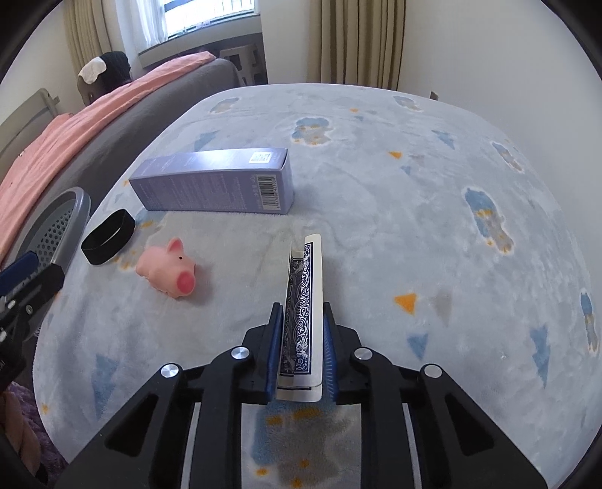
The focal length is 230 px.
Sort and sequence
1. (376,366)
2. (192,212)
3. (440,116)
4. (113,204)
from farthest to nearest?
1. (440,116)
2. (113,204)
3. (192,212)
4. (376,366)

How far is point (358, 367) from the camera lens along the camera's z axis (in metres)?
0.072

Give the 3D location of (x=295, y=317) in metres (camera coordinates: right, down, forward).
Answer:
(-0.003, 0.034, 0.116)

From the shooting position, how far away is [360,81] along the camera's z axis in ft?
4.503

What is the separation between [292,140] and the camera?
249 mm

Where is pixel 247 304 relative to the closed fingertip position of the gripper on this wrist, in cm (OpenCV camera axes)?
(-3.6, -0.3, 1.1)

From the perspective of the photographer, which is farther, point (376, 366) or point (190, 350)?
point (190, 350)

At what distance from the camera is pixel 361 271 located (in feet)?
0.493

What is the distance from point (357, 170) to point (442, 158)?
12.5 cm

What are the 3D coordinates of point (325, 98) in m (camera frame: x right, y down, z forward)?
(0.041, -0.265, 0.335)

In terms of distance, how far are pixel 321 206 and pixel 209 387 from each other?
156 millimetres

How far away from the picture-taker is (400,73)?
120.2 centimetres

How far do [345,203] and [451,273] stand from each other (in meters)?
0.102

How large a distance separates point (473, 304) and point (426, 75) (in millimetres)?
1355

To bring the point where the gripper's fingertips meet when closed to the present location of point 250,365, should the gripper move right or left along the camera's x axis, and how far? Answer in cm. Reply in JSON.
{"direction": "left", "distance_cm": 2.0}

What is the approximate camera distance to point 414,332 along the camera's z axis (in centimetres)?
12.4

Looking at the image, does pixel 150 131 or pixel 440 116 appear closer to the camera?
pixel 440 116

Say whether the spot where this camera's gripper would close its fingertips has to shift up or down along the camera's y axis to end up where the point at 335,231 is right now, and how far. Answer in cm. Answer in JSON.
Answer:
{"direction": "up", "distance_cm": 5.2}

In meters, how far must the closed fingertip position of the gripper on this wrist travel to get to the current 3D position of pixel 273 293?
0.026

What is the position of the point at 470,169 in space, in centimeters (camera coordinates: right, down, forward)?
(21.2, -10.4, 21.9)

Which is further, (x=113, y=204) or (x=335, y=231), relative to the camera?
(x=113, y=204)

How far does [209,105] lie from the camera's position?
0.360 m

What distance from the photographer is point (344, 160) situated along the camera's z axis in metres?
0.222

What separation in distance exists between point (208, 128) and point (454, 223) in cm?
34.0

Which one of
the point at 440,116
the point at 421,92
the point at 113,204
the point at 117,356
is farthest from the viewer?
the point at 421,92

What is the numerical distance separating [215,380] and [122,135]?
636 millimetres

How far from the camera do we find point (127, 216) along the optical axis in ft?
0.562
